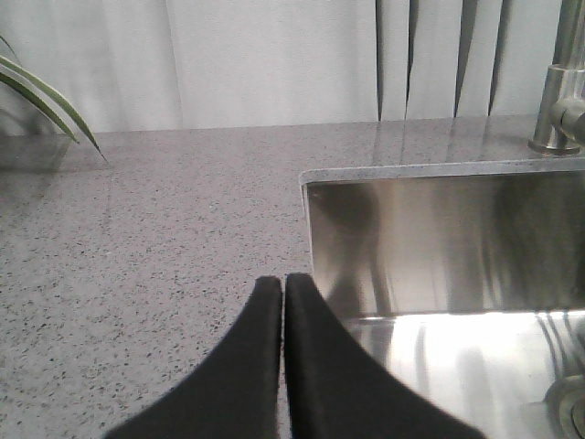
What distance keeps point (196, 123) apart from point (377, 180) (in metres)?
0.306

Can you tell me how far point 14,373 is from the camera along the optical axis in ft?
0.787

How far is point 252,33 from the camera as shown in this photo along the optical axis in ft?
1.974

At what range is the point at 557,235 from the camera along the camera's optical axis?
50.6 centimetres

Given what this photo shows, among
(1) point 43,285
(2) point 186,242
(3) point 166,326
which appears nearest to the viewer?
(3) point 166,326

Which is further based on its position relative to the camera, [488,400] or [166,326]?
[488,400]

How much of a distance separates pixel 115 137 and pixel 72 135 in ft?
0.179

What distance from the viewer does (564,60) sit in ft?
1.561

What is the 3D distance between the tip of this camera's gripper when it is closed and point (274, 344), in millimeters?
34

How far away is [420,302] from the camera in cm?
54.1

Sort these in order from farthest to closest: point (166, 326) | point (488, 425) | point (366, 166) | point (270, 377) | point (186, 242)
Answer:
point (366, 166), point (488, 425), point (186, 242), point (166, 326), point (270, 377)

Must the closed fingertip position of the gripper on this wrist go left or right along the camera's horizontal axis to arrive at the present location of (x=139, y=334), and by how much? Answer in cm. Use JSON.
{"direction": "left", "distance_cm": 8.5}

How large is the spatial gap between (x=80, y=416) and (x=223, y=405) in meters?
0.189

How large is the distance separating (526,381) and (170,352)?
15.55 inches

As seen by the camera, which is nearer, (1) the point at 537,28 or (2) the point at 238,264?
(2) the point at 238,264

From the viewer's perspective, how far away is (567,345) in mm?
507

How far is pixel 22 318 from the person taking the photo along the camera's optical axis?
28.0 centimetres

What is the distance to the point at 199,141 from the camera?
1.963 feet

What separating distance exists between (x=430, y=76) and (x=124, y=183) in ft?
1.400

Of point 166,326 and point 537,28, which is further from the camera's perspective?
point 537,28

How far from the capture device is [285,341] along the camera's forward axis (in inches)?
4.10

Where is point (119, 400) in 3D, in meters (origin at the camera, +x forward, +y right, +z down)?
(0.222, -0.081, 0.097)

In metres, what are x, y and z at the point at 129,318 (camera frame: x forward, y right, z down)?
(0.278, -0.095, 0.072)

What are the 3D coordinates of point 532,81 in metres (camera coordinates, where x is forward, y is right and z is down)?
(0.618, 0.344, -0.167)

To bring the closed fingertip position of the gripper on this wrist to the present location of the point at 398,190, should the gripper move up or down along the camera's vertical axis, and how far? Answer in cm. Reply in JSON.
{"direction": "up", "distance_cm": 4.3}

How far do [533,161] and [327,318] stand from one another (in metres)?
0.472

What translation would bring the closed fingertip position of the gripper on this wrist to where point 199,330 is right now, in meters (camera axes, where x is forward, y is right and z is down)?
(0.146, -0.049, 0.046)
